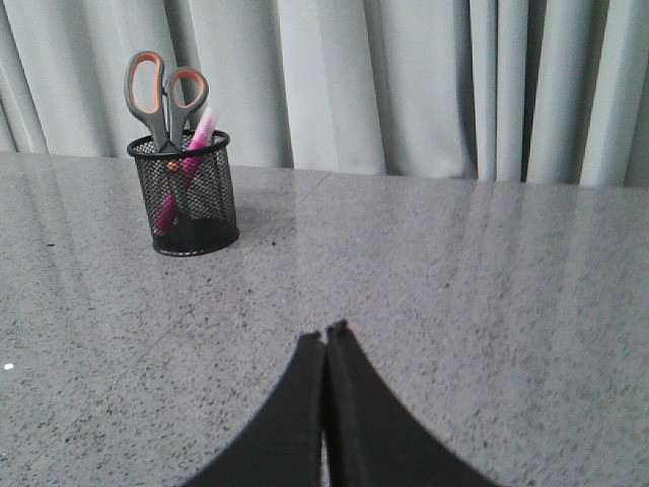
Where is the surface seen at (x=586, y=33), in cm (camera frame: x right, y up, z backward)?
(27.9, 21.5, -54.1)

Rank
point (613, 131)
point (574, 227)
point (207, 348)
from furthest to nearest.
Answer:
point (613, 131) → point (574, 227) → point (207, 348)

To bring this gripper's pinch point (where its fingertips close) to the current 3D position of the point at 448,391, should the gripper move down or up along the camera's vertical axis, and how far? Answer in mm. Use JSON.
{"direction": "down", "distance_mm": 59}

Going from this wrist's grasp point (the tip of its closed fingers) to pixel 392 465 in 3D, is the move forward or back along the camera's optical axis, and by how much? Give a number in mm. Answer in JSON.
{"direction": "back", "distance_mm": 53}

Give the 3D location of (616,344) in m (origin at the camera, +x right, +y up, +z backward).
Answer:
(0.182, -0.070, -0.318)

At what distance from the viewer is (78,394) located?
299mm

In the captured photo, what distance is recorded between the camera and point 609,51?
521mm

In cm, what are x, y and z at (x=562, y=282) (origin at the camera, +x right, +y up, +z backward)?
(18.1, -3.8, -38.7)

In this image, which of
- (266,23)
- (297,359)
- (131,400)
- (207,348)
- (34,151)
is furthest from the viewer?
(34,151)

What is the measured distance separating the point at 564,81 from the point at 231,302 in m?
0.442

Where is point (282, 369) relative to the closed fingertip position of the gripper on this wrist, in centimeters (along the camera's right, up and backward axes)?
(-2.9, -5.3, -19.1)

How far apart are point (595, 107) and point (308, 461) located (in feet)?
1.946

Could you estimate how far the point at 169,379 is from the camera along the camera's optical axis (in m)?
0.306

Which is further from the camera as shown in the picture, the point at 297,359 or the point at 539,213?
the point at 539,213

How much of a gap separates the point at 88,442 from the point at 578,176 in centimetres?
57.4

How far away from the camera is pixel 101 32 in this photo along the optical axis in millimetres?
737

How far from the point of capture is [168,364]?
1.046ft

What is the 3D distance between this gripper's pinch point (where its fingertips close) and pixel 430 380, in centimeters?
19.5

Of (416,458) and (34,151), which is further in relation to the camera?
(34,151)

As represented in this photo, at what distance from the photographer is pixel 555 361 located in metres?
0.305

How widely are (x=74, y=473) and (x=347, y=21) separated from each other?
0.517 meters

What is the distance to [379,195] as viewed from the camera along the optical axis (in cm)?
57.7

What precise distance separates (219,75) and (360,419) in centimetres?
65.3

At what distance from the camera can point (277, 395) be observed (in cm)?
8.5

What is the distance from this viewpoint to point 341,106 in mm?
623

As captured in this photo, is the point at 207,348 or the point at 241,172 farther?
the point at 241,172

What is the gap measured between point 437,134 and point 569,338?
0.374m
